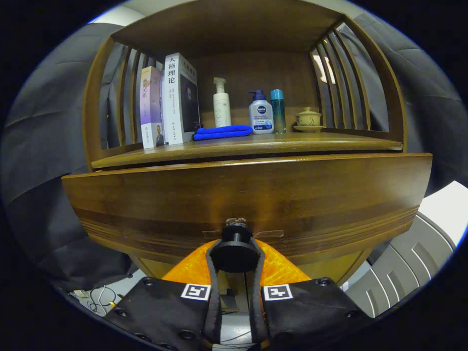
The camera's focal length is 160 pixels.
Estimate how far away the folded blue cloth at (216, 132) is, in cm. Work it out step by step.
Physical size ≈ 13.4 cm
Opposite edges: (194, 135), (252, 129)
Apparent size = sqrt((252 - 194)^2 + (135 - 129)^2) = 58 px
Distance from the camera = focal length * physical size / apparent size = 160 * 13.4 / 58 = 37.0 cm
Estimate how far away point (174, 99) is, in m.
0.295
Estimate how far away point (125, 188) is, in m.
0.138
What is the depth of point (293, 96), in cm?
45.8
